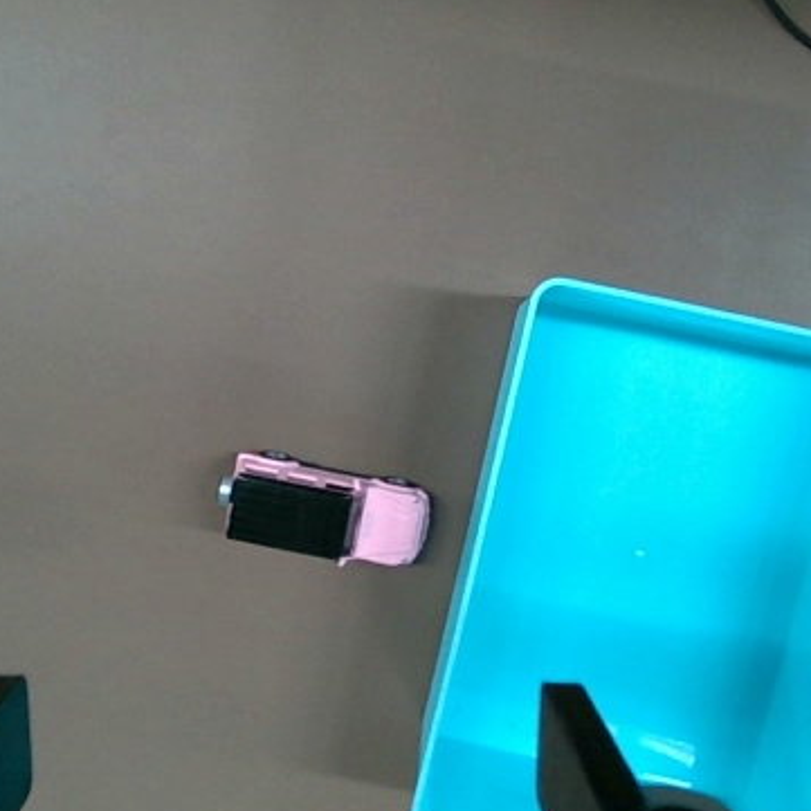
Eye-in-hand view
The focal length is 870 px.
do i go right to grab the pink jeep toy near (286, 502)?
No
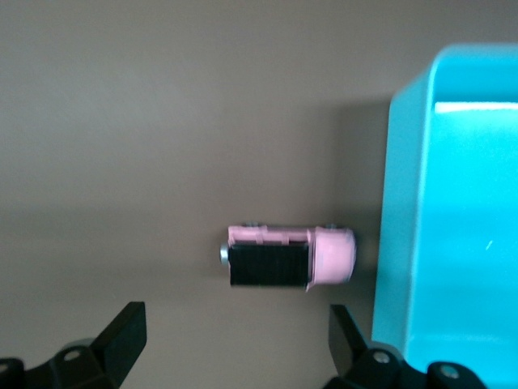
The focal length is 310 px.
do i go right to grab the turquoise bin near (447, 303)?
Yes
